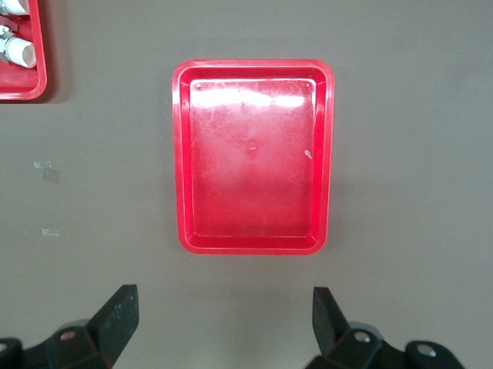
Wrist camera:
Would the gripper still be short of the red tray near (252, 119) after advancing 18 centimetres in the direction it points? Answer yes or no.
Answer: yes
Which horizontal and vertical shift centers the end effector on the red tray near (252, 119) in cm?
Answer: right: 2.1 centimetres, up: 13.3 centimetres
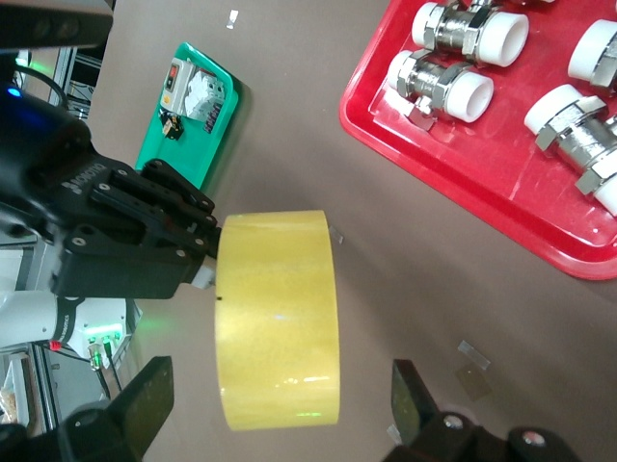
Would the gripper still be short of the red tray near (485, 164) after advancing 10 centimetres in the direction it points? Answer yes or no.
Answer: yes
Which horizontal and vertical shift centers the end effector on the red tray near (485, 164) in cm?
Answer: right: 18.1 centimetres, up: 10.3 centimetres
